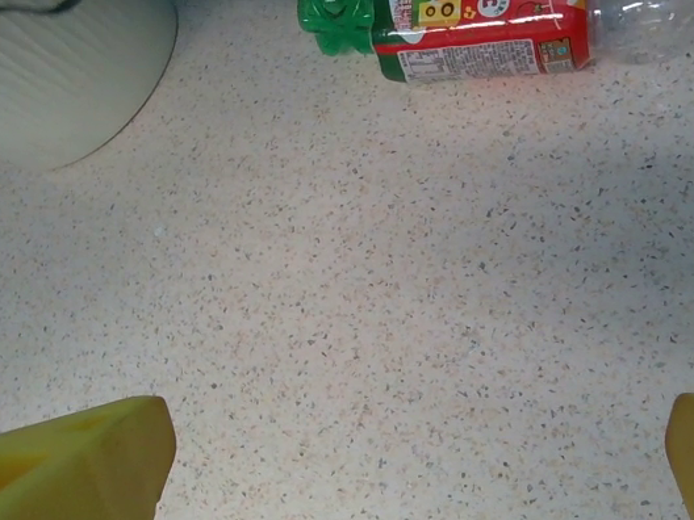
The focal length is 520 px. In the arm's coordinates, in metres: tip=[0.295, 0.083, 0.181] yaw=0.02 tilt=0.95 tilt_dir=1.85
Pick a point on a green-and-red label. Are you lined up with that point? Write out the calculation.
Green-and-red label: pixel (511, 19)
Where the gripper would land if lowered straight down: (543, 454)
Offset right in the picture ~ 0.015 m (as if seen from straight overhead; perspective puts the point's pixel left of the landing spot)
Offset up in the picture ~ 0.211 m
Picture right, in the arm's axes = (cos(yaw), sin(yaw)) = (cos(0.02), sin(0.02)) = (1.000, 0.020)
Picture up, in the arm's axes = (-sin(yaw), cos(yaw)) = (-0.020, 1.000)
Move = offset right * picture right + offset up * picture up = 0.015 * (1.000, 0.020) + 0.211 * (-0.020, 1.000) = (0.011, 0.211) m
Goal = tip + move = (0.295, 0.083) + (0.011, 0.211) = (0.306, 0.294) m
Length of the move = sqrt(0.011**2 + 0.211**2) = 0.211 m
Lined up (within 0.02 m)? 0.211 >= 0.02, so no
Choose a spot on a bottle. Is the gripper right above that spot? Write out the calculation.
Bottle: pixel (550, 15)
Where the gripper would land if lowered straight down: (543, 454)
Offset right in the picture ~ 0.035 m
Offset up in the picture ~ 0.207 m
Picture right, in the arm's axes = (cos(yaw), sin(yaw)) = (cos(0.02), sin(0.02)) = (1.000, 0.020)
Picture up, in the arm's axes = (-sin(yaw), cos(yaw)) = (-0.020, 1.000)
Move = offset right * picture right + offset up * picture up = 0.035 * (1.000, 0.020) + 0.207 * (-0.020, 1.000) = (0.031, 0.208) m
Goal = tip + move = (0.295, 0.083) + (0.031, 0.208) = (0.326, 0.291) m
Length of the move = sqrt(0.031**2 + 0.208**2) = 0.210 m
Lined up (within 0.02 m)? 0.210 >= 0.02, so no
